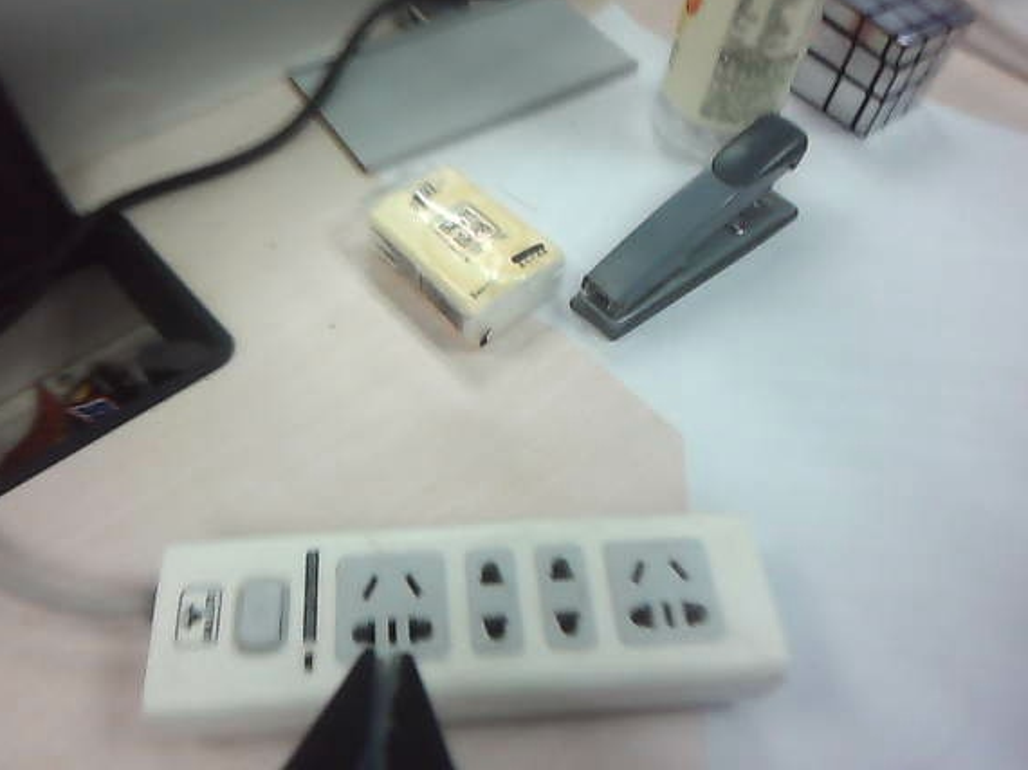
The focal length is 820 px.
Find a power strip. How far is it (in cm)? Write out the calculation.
Position in the image: (460, 621)
Endpoints: (150, 641), (774, 604)
Apparent span = sqrt((774 - 150)^2 + (641 - 604)^2) = 625 px
True span: about 19.5 cm
Distance = focal length * true span / apparent span = 820 * 19.5 / 625 = 25.6 cm
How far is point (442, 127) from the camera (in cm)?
43.5
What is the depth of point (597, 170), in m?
0.430
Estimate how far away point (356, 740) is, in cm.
8.5
